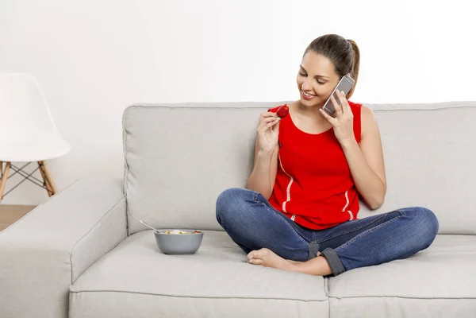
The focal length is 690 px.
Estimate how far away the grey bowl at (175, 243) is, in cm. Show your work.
Edges: (154, 235), (203, 235)
Actual size: about 14.8 cm
Apparent size = 203 - 154 = 49 px
Distance = focal length * actual size / apparent size = 690 * 14.8 / 49 = 208.4 cm
